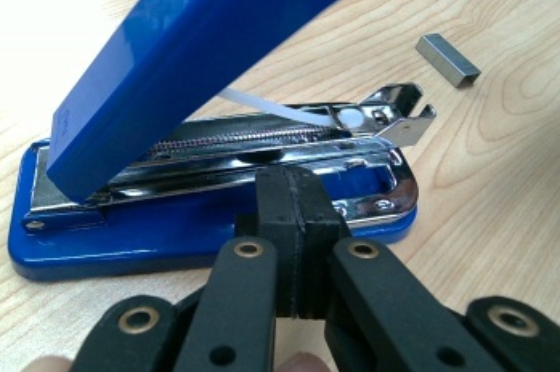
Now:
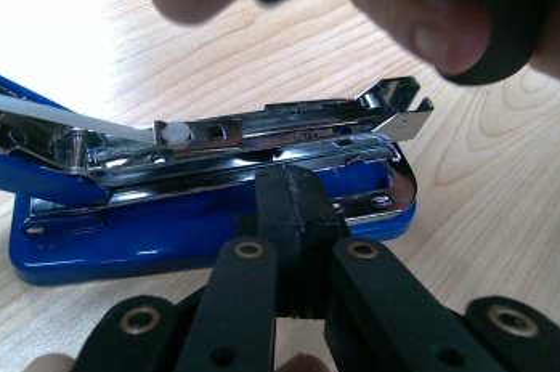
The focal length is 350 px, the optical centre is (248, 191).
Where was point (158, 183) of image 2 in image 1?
[159, 182]
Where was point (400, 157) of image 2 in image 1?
[401, 162]
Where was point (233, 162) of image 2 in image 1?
[234, 163]
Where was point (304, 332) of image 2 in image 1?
[303, 332]
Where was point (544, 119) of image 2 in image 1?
[542, 124]
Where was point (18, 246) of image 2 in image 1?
[17, 241]
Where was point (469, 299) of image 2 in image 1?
[468, 299]
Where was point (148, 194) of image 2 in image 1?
[149, 193]
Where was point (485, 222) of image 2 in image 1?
[483, 225]
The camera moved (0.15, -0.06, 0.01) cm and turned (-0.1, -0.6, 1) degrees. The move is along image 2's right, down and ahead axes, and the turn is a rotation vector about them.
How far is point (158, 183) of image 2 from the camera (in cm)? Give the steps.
Same point in image 1: (159, 182)
Lens distortion: small
With the camera's turn undone = (159, 182) rotated by (0.1, 0.6, -1) degrees = (163, 183)
Disparity in x = 163 − 158 = 5 px, too small to triangulate
Depth ≈ 10.1 cm
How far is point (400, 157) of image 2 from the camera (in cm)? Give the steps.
Same point in image 1: (401, 162)
Lens distortion: small
With the camera's turn undone = (401, 162) rotated by (0.1, 0.6, -1) degrees = (405, 159)
Disparity in x = 405 − 400 = 5 px, too small to triangulate
Depth ≈ 12.3 cm
